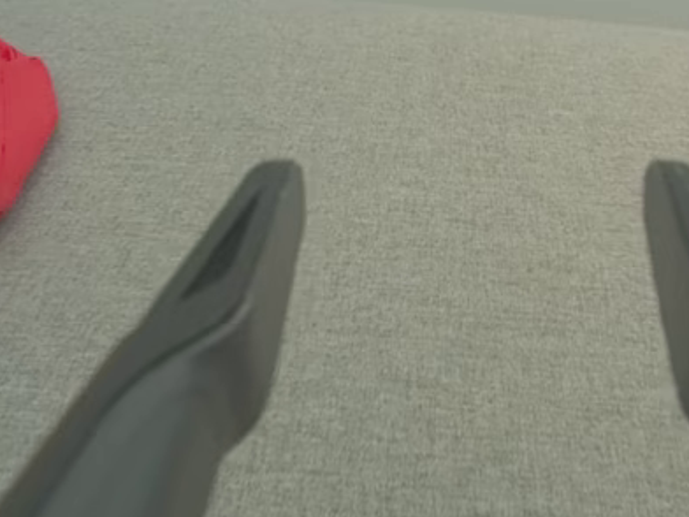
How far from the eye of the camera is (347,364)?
0.243 m

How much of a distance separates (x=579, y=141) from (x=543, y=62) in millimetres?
74

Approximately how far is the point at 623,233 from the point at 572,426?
83 millimetres

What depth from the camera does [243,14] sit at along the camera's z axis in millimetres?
419

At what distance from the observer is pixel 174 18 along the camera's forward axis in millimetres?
413

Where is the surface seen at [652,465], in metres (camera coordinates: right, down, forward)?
(0.079, 0.053, 0.219)

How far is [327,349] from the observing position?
0.247 metres

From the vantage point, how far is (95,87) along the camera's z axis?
353 millimetres

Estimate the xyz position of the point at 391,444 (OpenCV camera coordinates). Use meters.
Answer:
(0.012, 0.047, 0.225)

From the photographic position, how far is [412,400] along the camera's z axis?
0.234 meters

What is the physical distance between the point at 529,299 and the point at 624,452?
0.184ft

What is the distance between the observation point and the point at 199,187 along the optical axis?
0.990ft

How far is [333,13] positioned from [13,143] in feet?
0.619

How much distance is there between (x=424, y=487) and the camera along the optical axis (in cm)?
21.6

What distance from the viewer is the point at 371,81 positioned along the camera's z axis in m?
0.359

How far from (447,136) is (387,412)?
13.2 cm

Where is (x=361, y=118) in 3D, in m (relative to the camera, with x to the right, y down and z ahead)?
(0.007, -0.056, 0.335)
